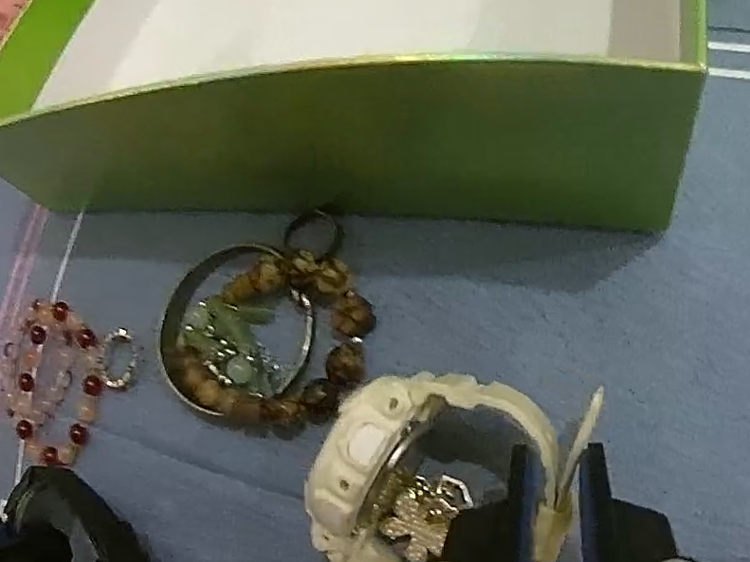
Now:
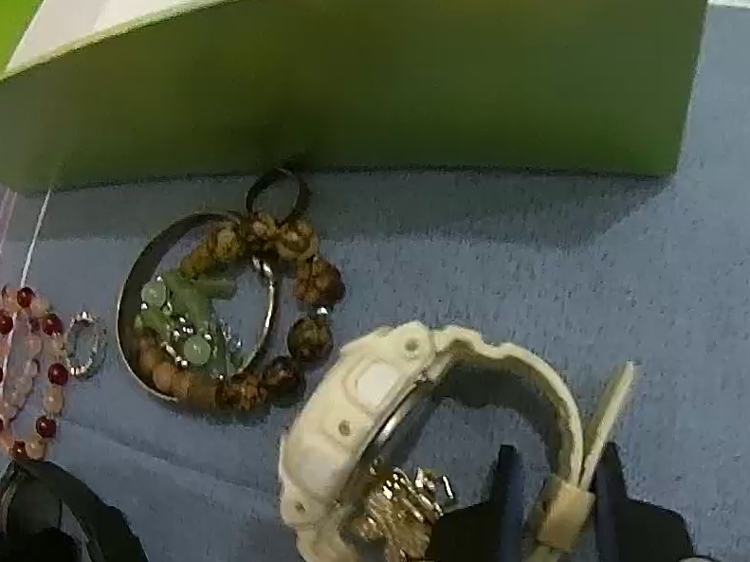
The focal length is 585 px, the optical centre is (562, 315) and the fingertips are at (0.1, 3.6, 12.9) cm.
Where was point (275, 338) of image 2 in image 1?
[314, 362]
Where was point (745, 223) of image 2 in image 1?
[727, 274]
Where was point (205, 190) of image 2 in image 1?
[243, 224]
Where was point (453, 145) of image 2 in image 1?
[476, 201]
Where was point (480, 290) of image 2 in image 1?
[497, 327]
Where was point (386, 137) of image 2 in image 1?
[417, 191]
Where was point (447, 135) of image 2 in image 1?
[471, 193]
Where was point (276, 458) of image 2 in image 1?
[308, 474]
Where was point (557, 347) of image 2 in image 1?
[564, 378]
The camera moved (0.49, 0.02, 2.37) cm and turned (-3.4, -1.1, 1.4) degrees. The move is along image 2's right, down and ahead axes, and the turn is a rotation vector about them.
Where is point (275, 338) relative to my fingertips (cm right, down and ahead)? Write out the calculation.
Same point in image 1: (314, 362)
Lens distortion: too large to triangulate
Depth by eye ≈ 14.6 cm
Right of the camera ≈ -7.8 cm
Down from the camera ≈ 0.6 cm
From the fingertips = (right, down, depth) − fingertips = (-7.8, 0.6, 14.6) − (0.1, 3.6, 12.9) = (-7.9, -3.0, 1.7) cm
Between the fingers? no
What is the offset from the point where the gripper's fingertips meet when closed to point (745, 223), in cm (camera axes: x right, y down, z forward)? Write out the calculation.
Same point in image 1: (727, 274)
Lens distortion: too large to triangulate
Depth by eye ≈ 14.4 cm
Right of the camera ≈ 4.7 cm
Down from the camera ≈ -2.4 cm
From the fingertips = (right, down, depth) − fingertips = (4.7, -2.4, 14.4) − (0.1, 3.6, 12.9) = (4.6, -6.0, 1.5) cm
Between the fingers? no
